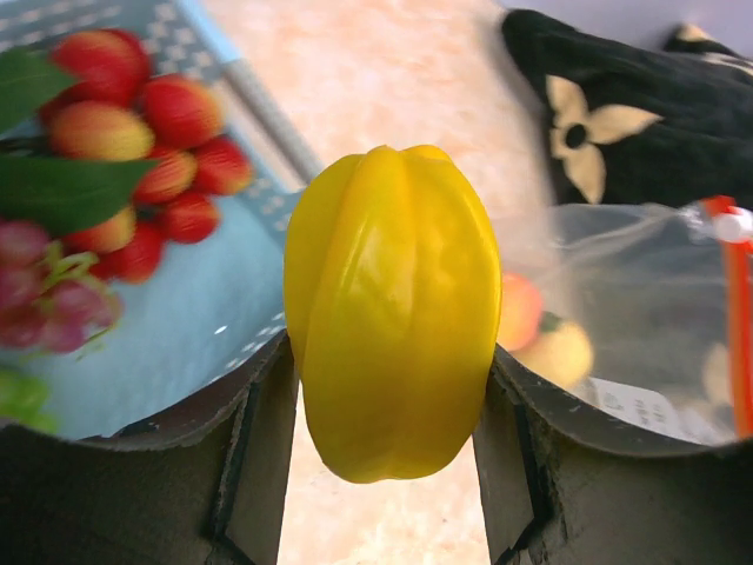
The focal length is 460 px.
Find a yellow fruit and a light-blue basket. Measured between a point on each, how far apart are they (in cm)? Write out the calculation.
Yellow fruit: pixel (393, 283), depth ≈ 10.0 cm
Light-blue basket: pixel (207, 312), depth ≈ 30.3 cm
Offset across the image ≈ 12.0 cm
Depth offset = 30.3 - 10.0 = 20.3 cm
Straight-line distance = sqrt(offset across the image^2 + depth offset^2) = sqrt(12.0^2 + 20.3^2) = 23.6 cm
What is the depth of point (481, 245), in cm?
10.6
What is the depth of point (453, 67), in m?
0.517
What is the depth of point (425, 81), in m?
0.484
